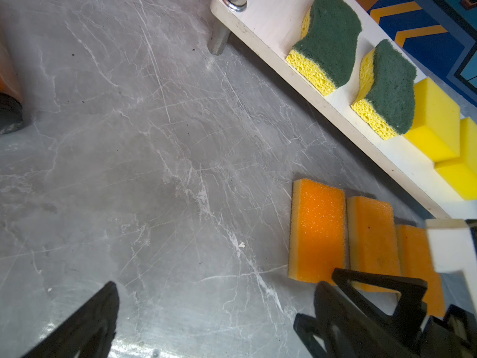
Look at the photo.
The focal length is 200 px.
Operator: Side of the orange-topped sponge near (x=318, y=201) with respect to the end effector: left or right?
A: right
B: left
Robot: A
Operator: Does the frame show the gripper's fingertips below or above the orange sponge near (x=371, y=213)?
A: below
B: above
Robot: A
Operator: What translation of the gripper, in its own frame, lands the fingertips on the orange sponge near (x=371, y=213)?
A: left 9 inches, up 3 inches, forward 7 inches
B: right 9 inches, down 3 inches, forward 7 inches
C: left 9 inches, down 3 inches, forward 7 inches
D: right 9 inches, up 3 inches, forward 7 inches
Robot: B
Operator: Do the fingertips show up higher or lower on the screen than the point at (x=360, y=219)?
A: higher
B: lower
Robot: B
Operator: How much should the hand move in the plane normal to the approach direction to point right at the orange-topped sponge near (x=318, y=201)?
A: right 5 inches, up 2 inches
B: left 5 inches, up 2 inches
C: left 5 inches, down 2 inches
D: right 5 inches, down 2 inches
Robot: D
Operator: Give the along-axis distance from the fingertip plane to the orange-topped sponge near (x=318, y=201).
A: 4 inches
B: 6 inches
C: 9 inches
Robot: B
